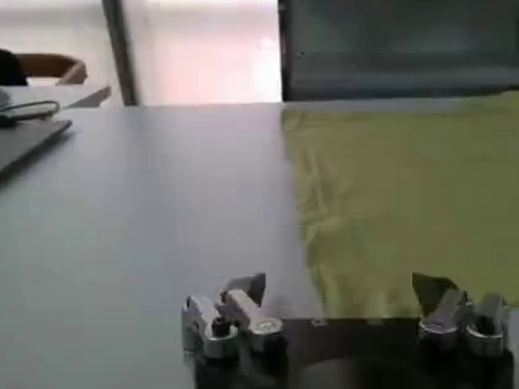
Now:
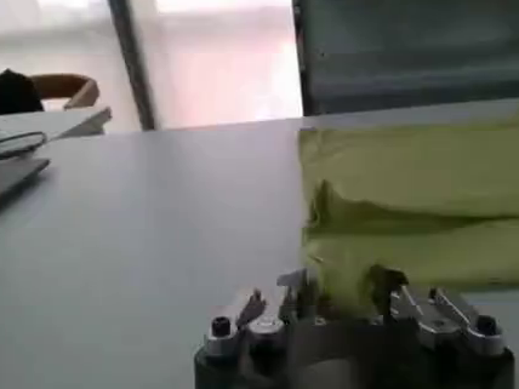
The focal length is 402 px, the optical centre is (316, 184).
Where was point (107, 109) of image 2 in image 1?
[108, 87]
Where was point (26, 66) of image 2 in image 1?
[10, 42]
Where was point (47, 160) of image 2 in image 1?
[70, 121]
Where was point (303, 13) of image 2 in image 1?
[288, 15]
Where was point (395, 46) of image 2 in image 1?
[370, 49]
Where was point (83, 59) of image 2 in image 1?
[69, 41]
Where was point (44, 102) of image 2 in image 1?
[29, 78]
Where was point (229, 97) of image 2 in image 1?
[212, 86]
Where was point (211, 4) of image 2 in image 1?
out of view
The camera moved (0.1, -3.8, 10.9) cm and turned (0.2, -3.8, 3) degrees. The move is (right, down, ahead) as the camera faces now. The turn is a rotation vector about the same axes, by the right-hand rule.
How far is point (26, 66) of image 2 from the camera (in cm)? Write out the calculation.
In image 1: (10, 42)
Lens distortion: small
Without the rotation = (10, 42) rotated by (-0.2, 3.8, -3) degrees = (44, 65)
Parallax in x = 44 - 26 = 18 px
Pixels from centre = 44 - 316 = -272 px
Depth = (focal length * move right - pixels from centre * move ahead) / parallax = (402 * 0.1 - (-272) * 10.9) / 18 = (40.2 - (-2964.8)) / 18 = 3005 / 18 = 166.9 cm
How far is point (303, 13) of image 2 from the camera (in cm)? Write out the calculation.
In image 1: (288, 15)
Lens distortion: small
Without the rotation = (288, 15) rotated by (-0.2, 3.8, -3) degrees = (306, 18)
Parallax in y = 18 - 13 = 5 px, too small to triangulate
Depth ≈ 133.4 cm
